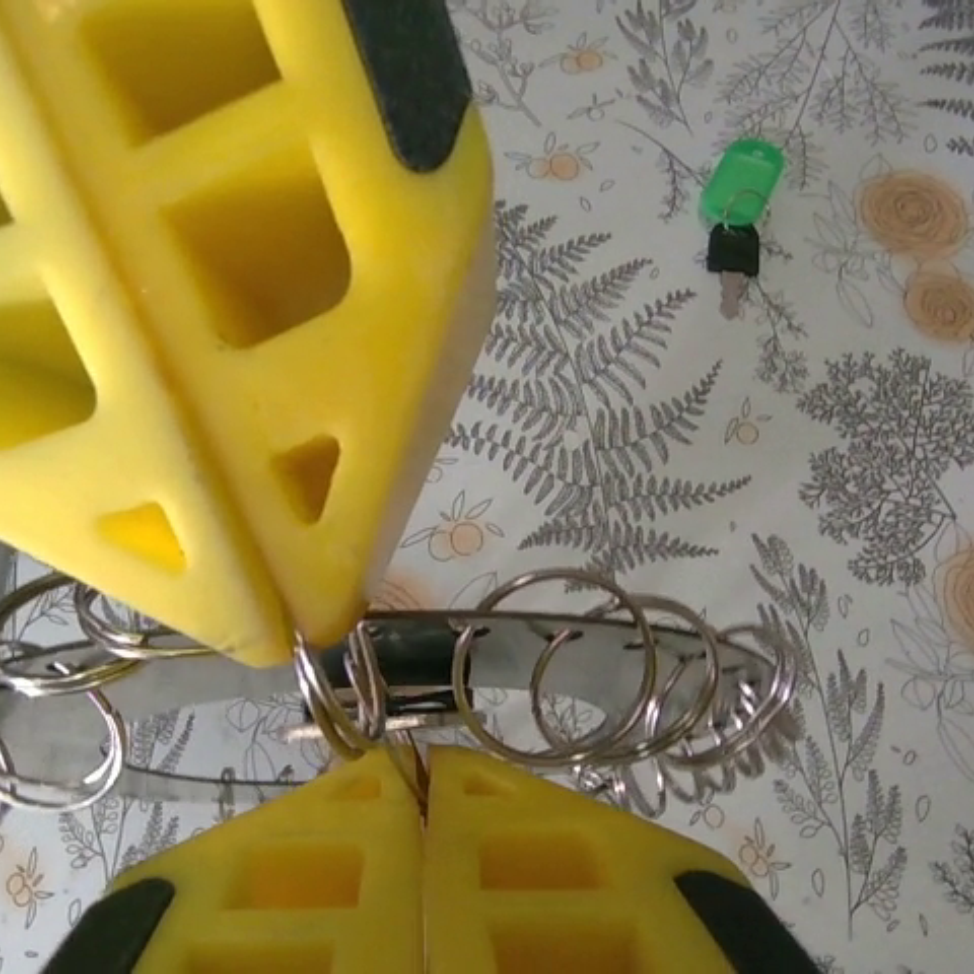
the green key horizontal side vs hand:
right
the green key axial distance ahead of gripper:
23.9 centimetres
Cam view up-or-down from the gripper's centerline for the green key:
up
